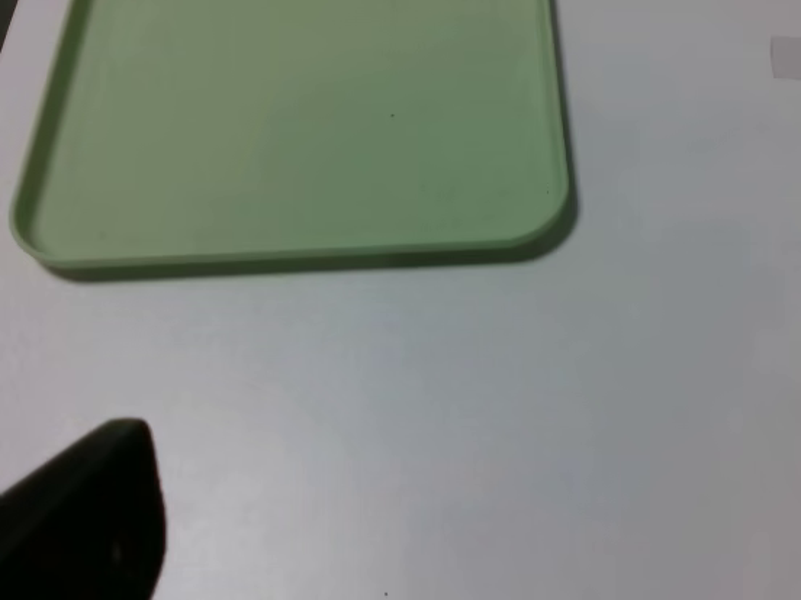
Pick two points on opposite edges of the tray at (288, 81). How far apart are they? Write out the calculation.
Actual size ≈ 27.6 cm
Edge pixels: (47, 88), (557, 83)
Size in the image = √((557 - 47)² + (88 - 83)²) = 510 px
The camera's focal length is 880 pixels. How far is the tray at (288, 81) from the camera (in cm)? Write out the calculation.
Depth = focal length × actual size / size in the image = 880 × 27.6 / 510 = 47.6 cm
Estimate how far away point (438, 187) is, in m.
0.437
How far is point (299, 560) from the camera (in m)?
0.339
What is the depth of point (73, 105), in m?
0.480
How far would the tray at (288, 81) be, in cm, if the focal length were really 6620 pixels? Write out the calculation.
Depth = focal length × actual size / size in the image = 6620 × 27.6 / 510 = 358.3 cm
